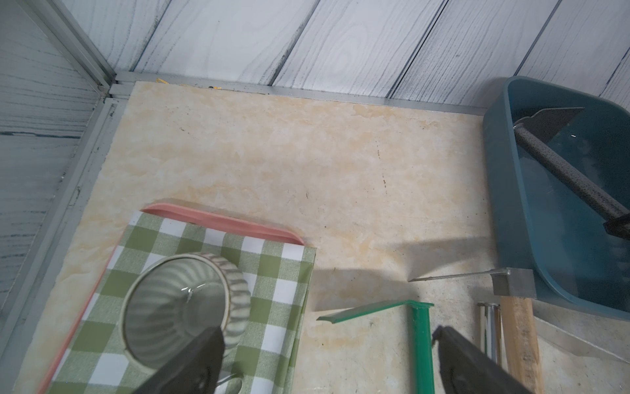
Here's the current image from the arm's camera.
- Measure the sideways offset of the ribbed bowl located at [189, 294] from the jaws. In cm, please.
- From here, 14.9 centimetres left.
- how much further does the gripper need to advance to be level with the ribbed bowl located at [189, 294]
In cm, please.
- About 11.6 centimetres along the axis.
